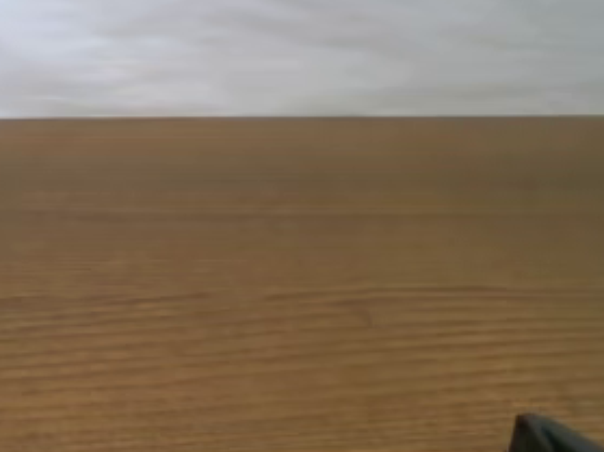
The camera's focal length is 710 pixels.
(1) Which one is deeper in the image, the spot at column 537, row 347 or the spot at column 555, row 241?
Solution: spot at column 555, row 241
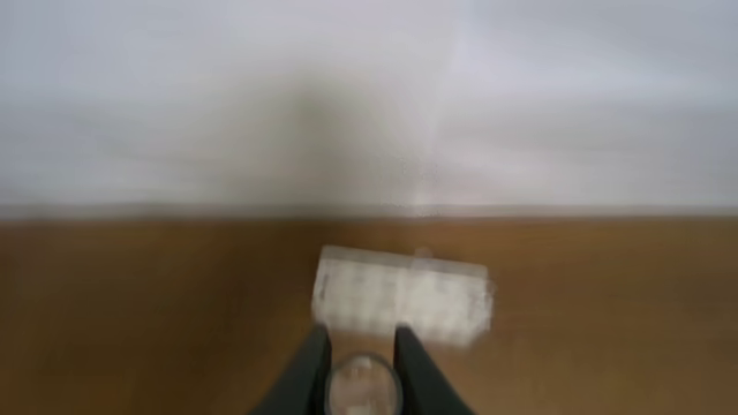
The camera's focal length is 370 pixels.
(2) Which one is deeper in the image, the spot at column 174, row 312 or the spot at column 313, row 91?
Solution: spot at column 174, row 312
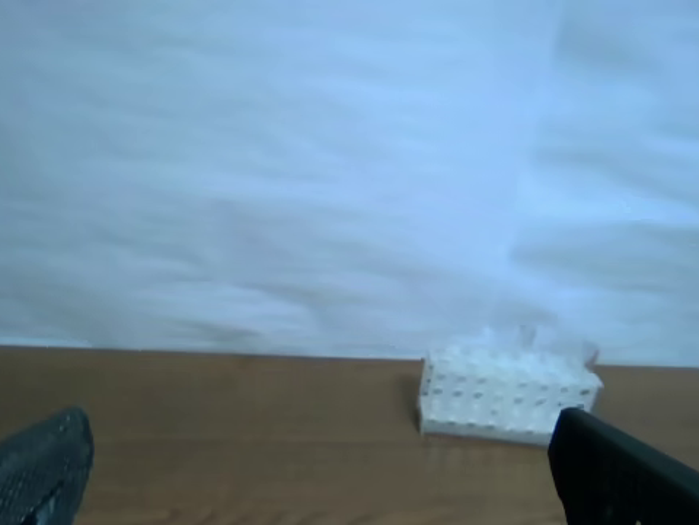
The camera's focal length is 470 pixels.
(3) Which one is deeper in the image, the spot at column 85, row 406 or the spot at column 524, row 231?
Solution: spot at column 524, row 231
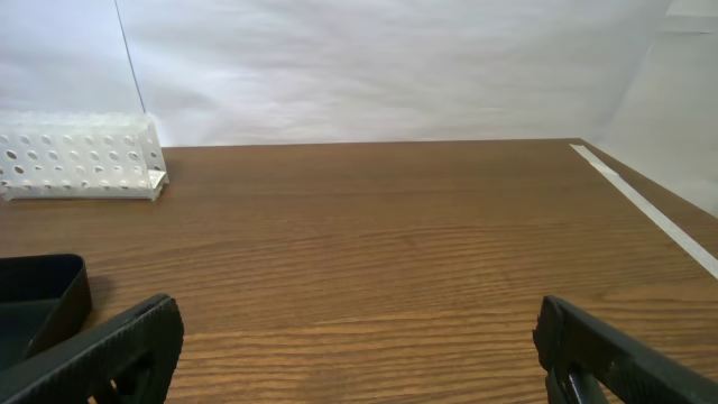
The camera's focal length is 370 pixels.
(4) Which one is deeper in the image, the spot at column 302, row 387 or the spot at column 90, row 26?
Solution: spot at column 90, row 26
